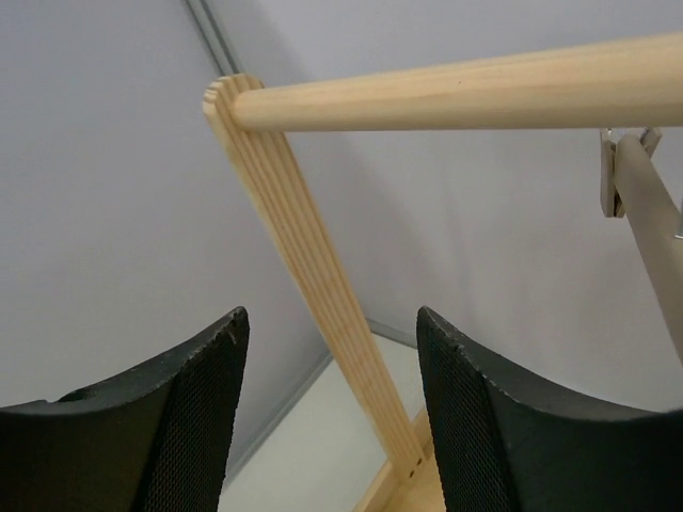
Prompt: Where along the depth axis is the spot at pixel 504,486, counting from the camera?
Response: 7.1 centimeters

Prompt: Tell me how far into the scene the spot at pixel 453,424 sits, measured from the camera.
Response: 10.3 centimeters

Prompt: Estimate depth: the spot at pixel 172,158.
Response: 60.9 centimeters

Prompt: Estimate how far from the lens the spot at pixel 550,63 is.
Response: 14.7 centimeters

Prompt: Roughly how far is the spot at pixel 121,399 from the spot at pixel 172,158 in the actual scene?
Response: 60.1 centimeters

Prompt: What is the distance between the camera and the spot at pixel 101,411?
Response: 6.2 centimeters

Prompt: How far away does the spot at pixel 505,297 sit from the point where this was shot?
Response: 60.3 centimeters

